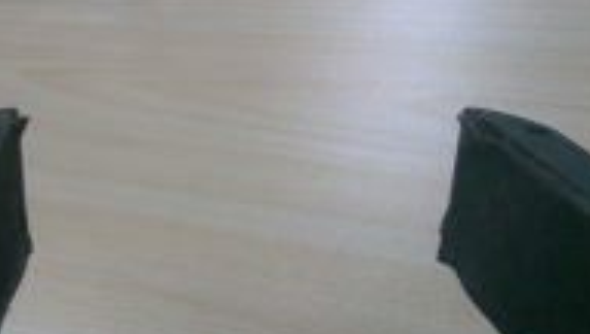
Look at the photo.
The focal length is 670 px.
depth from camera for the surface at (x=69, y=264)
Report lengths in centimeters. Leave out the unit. 18.1
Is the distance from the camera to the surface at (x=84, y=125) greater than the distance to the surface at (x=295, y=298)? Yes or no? Yes
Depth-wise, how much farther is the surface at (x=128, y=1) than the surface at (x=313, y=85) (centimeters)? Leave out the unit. 5.9
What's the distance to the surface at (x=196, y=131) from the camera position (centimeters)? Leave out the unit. 22.0
